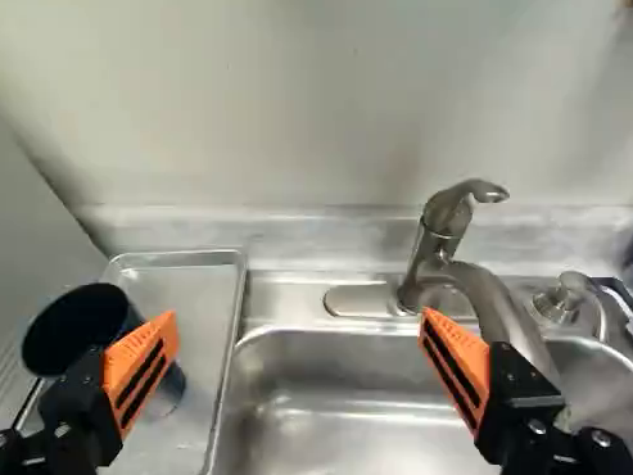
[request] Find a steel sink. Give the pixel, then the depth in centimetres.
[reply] x=310, y=440, 50.4 centimetres
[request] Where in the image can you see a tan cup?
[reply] not visible
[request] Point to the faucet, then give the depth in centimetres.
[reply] x=494, y=303, 22.4 centimetres
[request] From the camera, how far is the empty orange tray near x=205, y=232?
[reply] not in the image
